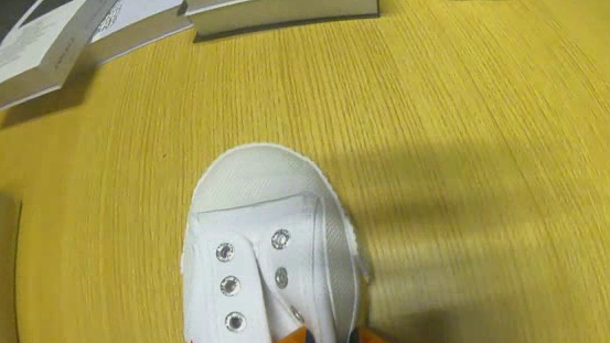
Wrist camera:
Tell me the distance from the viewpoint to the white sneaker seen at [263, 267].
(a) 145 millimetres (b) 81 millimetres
(a) 145 millimetres
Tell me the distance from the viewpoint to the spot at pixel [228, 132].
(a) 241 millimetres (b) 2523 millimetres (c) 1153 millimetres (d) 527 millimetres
(a) 241 millimetres
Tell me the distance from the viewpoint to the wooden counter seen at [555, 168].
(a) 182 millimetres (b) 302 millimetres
(a) 182 millimetres
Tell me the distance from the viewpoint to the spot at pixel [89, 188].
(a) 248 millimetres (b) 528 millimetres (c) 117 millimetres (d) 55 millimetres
(a) 248 millimetres
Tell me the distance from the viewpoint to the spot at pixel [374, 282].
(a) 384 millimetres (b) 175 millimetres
(b) 175 millimetres
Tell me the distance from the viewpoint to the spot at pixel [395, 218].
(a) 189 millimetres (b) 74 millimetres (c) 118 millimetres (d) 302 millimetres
(a) 189 millimetres
